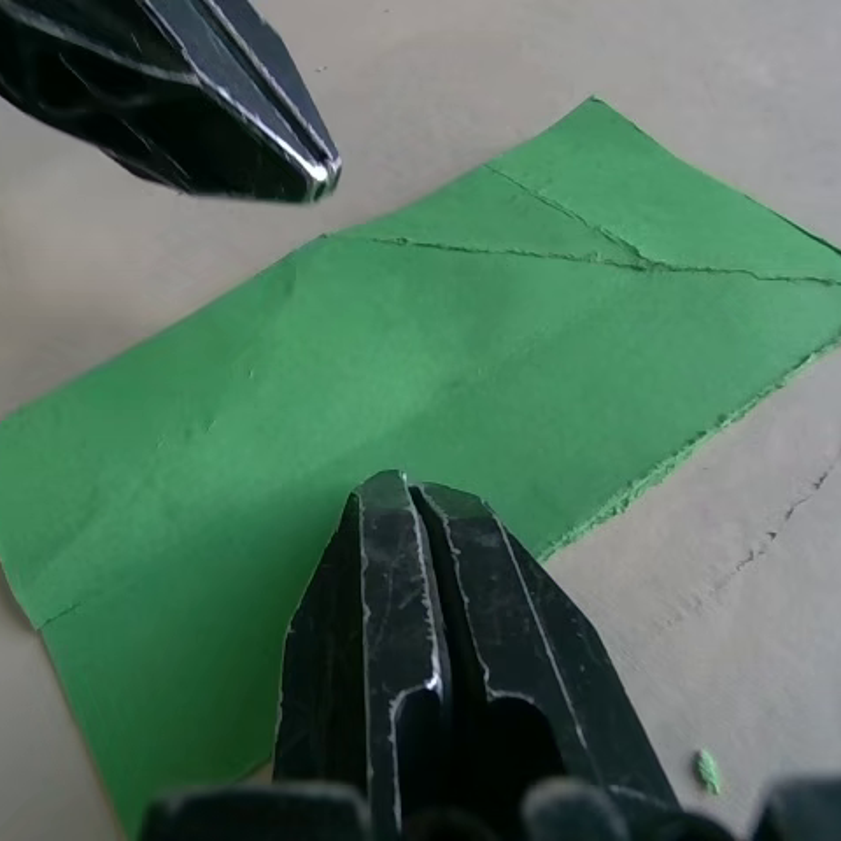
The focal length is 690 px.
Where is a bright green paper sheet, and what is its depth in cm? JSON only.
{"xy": [531, 337], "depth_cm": 12.1}
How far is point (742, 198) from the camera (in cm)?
13.4
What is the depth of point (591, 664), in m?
0.063
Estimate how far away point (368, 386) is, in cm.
11.9
